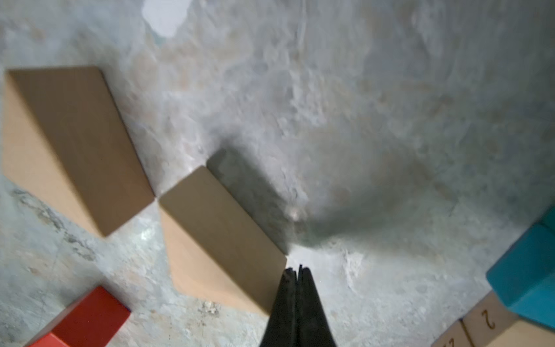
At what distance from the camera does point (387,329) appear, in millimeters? 113 mm from the camera.
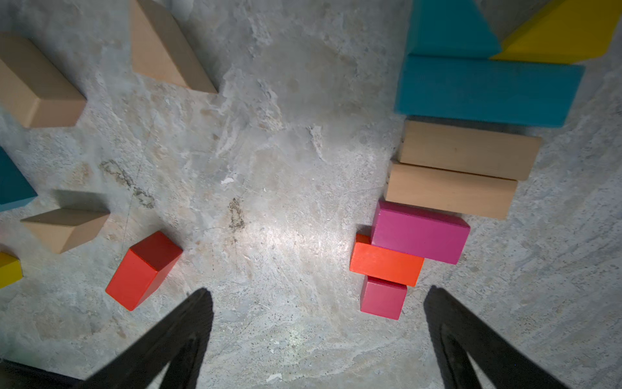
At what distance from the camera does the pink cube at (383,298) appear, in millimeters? 169 mm from the camera.
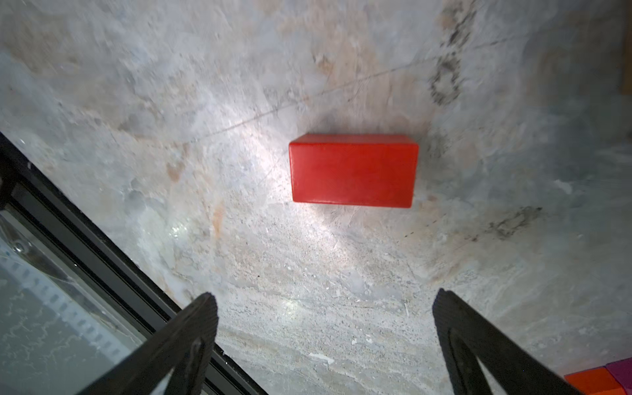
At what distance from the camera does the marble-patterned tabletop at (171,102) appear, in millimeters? 138 mm from the camera.
